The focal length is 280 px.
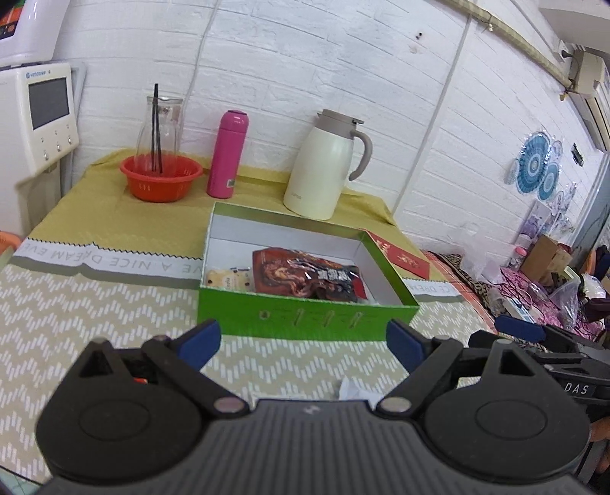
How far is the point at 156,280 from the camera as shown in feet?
1.08

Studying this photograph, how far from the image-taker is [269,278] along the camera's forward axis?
0.32m

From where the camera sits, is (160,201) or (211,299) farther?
(160,201)

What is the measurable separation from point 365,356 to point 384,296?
119 millimetres

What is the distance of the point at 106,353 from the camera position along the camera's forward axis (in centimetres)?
7.2

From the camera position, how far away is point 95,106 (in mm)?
453

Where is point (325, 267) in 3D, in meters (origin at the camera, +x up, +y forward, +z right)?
(-0.019, 0.364, 0.014)

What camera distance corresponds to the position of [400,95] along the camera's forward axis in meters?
0.67

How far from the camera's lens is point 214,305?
27.4 centimetres

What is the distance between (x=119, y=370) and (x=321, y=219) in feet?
2.07

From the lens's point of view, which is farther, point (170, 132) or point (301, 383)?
point (170, 132)

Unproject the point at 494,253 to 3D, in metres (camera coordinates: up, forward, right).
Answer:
(-0.001, 1.199, 0.886)

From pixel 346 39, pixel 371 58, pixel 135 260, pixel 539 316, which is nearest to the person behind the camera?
pixel 135 260

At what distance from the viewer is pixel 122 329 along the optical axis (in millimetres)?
248

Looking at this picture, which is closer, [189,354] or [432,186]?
[189,354]

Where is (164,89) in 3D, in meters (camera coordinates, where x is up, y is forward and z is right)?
(0.373, 0.502, -0.342)

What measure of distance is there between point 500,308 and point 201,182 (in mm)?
966

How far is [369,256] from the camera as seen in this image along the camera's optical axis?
497 millimetres

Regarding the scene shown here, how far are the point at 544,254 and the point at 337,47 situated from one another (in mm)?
1410

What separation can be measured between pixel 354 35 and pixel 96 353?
764mm

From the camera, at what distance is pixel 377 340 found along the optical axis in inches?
14.66

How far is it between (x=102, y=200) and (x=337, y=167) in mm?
505

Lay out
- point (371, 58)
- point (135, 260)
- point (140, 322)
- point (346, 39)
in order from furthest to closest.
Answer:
1. point (371, 58)
2. point (346, 39)
3. point (135, 260)
4. point (140, 322)
